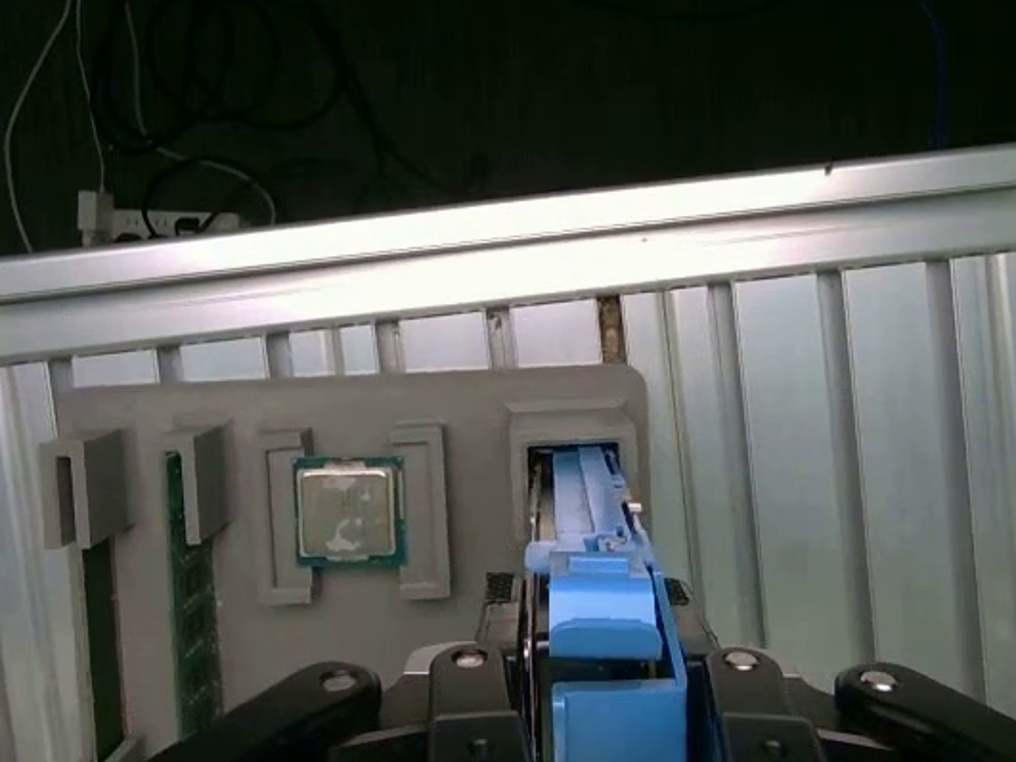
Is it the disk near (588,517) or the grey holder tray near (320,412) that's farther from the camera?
I'd go with the grey holder tray.
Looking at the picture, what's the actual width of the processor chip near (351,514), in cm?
That'd be about 3.6cm.
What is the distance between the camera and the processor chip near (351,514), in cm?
I'd say 25.2cm.
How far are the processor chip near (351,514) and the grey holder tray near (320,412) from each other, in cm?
approx 3.7cm
